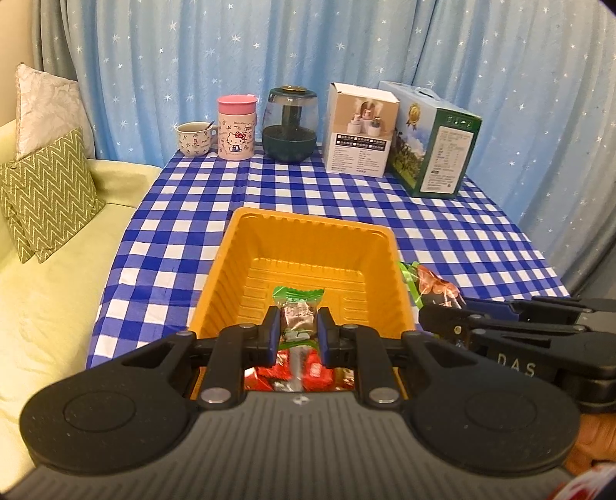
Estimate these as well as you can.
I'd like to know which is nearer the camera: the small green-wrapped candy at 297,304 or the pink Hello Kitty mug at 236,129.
Closer: the small green-wrapped candy
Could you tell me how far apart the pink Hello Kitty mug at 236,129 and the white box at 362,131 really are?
27.3 centimetres
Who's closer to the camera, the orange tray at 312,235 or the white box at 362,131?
The orange tray is the nearer one.
